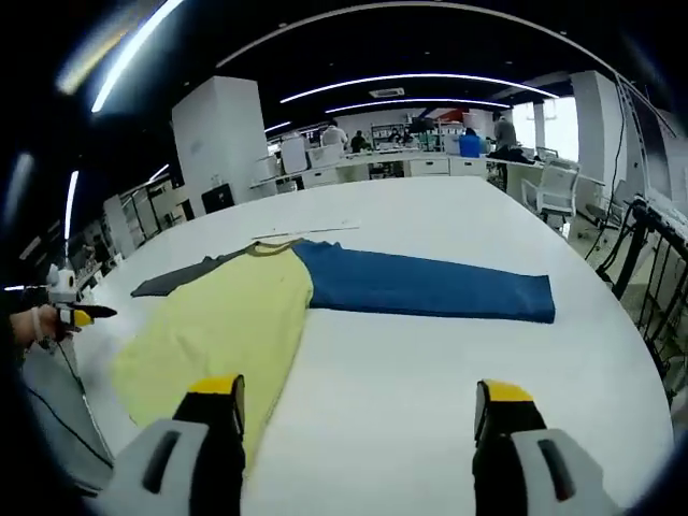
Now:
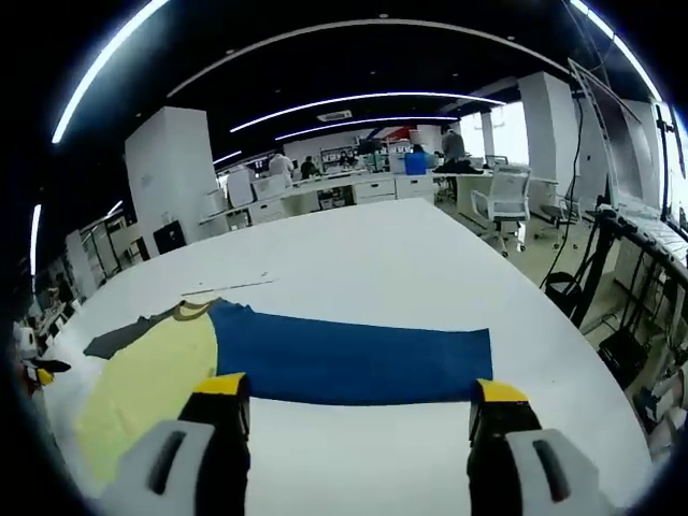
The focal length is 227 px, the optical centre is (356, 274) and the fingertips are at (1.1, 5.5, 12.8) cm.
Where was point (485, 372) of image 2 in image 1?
[547, 307]
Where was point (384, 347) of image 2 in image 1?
[465, 279]
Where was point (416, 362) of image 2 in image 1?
[493, 292]
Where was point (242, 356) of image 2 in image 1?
[338, 281]
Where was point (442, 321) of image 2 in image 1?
[509, 268]
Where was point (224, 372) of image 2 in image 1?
[320, 293]
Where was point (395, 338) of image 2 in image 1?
[472, 273]
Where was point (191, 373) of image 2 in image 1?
[280, 297]
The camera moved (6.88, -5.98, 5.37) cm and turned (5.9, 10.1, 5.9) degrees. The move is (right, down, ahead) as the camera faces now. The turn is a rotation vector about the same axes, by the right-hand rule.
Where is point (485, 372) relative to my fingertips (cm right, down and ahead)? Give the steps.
Match in image 1: (547, 307)
Lens distortion: too large to triangulate
Depth ≈ 18.9 cm
Right of the camera ≈ 13.1 cm
Down from the camera ≈ 9.9 cm
From the fingertips = (right, down, depth) − fingertips = (13.1, 9.9, 18.9) − (1.1, 5.5, 12.8) = (12.0, 4.4, 6.1) cm
Would closing now pinch that exact spot? no
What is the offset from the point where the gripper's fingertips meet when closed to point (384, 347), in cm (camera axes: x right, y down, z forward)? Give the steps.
Match in image 1: (465, 279)
Lens distortion: too large to triangulate
Depth ≈ 25.0 cm
Right of the camera ≈ 3.2 cm
Down from the camera ≈ 8.4 cm
From the fingertips = (right, down, depth) − fingertips = (3.2, 8.4, 25.0) − (1.1, 5.5, 12.8) = (2.1, 2.9, 12.2) cm
Would closing now pinch that exact spot? no
